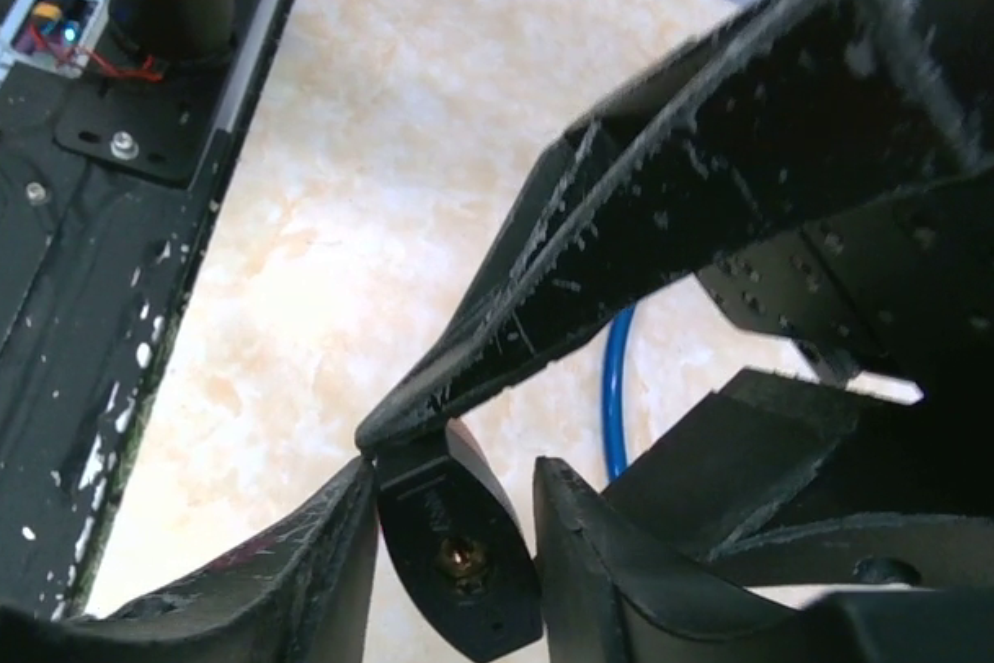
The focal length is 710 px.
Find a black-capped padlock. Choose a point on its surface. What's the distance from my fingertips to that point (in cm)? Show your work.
Where the fingertips would meet: at (459, 476), depth ≈ 14.9 cm
Black-capped padlock: at (456, 546), depth ≈ 13.0 cm
Forward = object depth - fingertip depth = 13.0 - 14.9 = -1.9 cm
Right of the fingertips ≈ 0.0 cm
Down from the fingertips ≈ 1.0 cm
Distance = √(forward² + right² + down²) = √((-1.9)² + 0.0² + 1.0²) = 2.1 cm
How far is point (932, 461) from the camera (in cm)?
10.2
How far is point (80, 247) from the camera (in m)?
0.353
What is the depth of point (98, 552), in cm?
31.1
